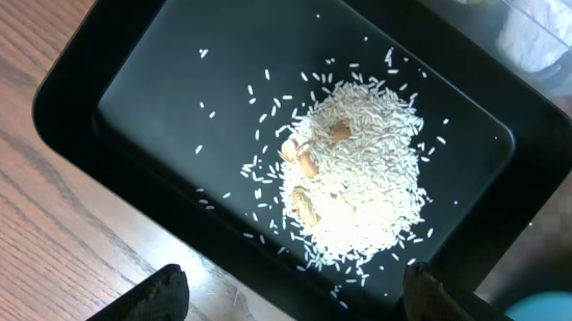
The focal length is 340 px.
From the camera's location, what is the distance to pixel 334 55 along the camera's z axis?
22.0 cm

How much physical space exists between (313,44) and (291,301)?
0.164 m

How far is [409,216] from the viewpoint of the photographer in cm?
22.7

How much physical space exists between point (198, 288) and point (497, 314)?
0.214 metres

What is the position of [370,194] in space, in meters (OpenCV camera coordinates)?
(0.056, 0.023, 0.221)

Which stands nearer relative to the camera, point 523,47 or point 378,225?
point 523,47

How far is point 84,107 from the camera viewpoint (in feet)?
0.725

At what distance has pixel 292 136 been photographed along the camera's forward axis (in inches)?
8.82

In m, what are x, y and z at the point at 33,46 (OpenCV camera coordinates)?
(-0.169, -0.077, 0.228)

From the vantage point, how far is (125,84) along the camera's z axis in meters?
0.226

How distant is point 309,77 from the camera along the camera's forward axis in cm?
22.2

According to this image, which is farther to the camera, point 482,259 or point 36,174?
point 36,174

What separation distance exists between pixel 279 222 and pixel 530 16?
178 mm

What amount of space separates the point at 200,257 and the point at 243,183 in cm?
6.2

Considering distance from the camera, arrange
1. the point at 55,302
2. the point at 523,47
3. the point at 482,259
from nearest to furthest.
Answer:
the point at 523,47, the point at 482,259, the point at 55,302

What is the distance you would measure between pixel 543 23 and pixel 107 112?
251 mm

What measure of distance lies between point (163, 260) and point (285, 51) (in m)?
0.166

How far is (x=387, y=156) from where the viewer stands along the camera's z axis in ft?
0.718

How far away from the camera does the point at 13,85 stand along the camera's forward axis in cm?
23.1

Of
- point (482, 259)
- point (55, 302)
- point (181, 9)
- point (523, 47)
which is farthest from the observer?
point (55, 302)

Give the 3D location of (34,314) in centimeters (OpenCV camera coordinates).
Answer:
(-18.1, 11.1, 24.4)

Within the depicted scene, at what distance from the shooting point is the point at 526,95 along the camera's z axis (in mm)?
188
